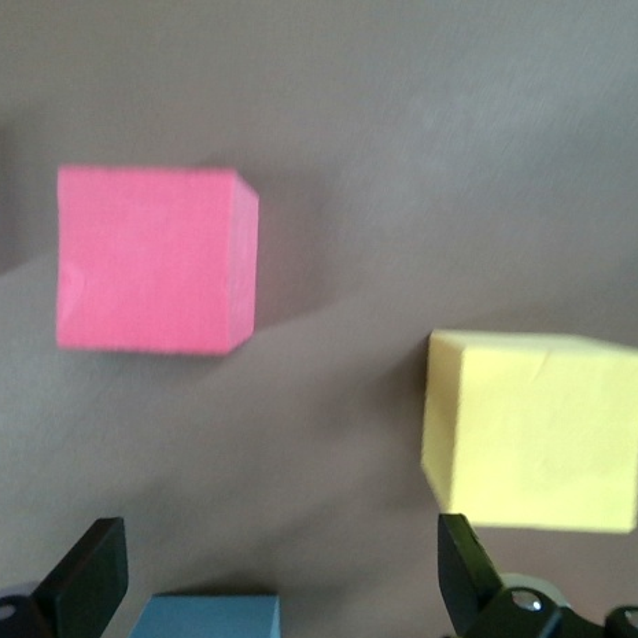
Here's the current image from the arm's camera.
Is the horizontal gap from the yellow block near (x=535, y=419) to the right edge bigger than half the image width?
No.
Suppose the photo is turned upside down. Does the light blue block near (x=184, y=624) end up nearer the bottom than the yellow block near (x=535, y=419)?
No.
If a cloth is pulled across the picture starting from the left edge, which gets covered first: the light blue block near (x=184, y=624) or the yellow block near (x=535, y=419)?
The light blue block.
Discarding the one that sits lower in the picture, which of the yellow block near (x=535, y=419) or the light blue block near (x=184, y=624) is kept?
The yellow block.
